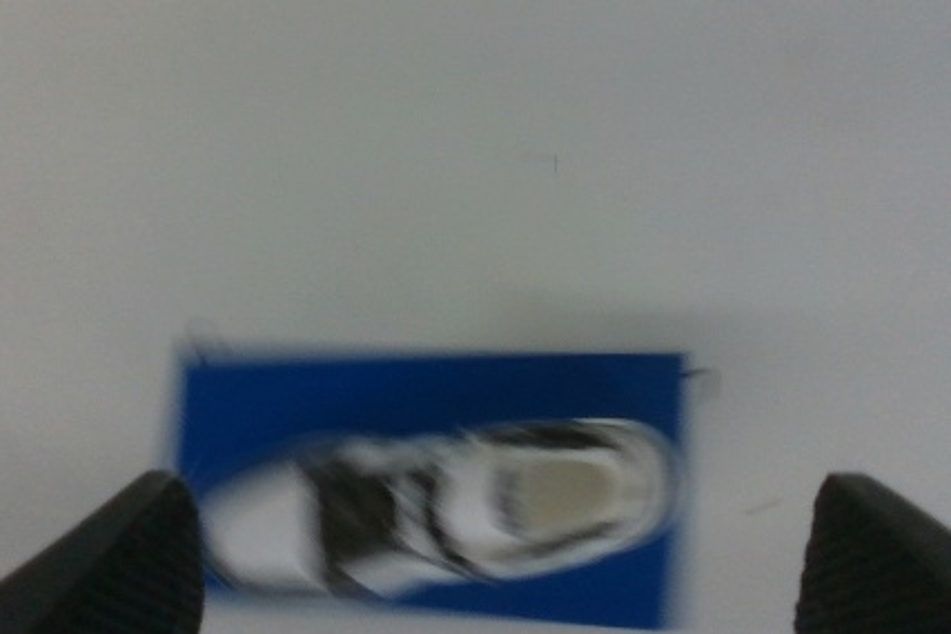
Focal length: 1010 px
[request] Relative to the gripper, how far over to the left or right is the shoe at (446, 510)?
[reply] 0.7cm left
